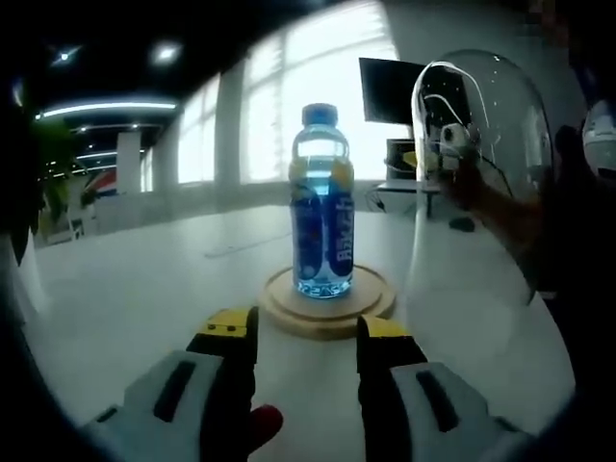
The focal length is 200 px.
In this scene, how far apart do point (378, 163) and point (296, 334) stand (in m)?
1.396

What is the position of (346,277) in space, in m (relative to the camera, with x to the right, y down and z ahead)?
(0.038, 0.060, 0.218)

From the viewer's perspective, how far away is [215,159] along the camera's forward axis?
263.5cm

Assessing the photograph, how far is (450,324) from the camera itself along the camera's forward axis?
16.1cm

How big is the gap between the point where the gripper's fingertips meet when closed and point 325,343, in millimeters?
75

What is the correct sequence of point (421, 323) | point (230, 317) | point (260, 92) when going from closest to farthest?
point (230, 317), point (421, 323), point (260, 92)

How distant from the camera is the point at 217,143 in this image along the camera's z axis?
2.575m

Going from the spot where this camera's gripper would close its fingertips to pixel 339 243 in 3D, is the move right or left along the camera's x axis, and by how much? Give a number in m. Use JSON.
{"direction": "right", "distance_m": 0.029}

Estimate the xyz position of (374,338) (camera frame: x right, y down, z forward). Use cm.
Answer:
(2.9, 5.3, 8.0)

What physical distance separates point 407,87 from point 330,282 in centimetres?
106.5

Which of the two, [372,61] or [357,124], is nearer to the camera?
[372,61]

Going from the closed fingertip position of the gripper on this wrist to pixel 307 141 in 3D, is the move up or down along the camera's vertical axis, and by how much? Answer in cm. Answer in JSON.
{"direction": "up", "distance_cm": 13.1}

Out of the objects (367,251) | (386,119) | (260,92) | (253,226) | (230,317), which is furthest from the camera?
(260,92)

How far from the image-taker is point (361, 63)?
0.789m

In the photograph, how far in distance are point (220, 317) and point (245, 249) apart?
0.369 meters

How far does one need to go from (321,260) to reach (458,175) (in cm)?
27.5

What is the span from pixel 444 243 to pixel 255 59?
2.848m

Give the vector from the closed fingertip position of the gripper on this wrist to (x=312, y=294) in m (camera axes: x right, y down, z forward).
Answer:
(0.002, 0.028, 0.092)

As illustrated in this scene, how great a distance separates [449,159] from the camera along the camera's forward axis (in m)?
0.261

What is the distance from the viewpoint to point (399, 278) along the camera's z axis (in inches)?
11.27

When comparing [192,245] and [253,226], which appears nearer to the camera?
[192,245]

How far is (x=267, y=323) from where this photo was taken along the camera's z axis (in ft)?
0.641

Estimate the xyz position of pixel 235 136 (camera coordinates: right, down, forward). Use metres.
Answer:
(-0.991, -1.112, 2.304)

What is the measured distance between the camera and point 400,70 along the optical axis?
76.6 centimetres

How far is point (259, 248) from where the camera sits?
45.7cm

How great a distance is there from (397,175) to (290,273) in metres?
0.975

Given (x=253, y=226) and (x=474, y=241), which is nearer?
(x=474, y=241)
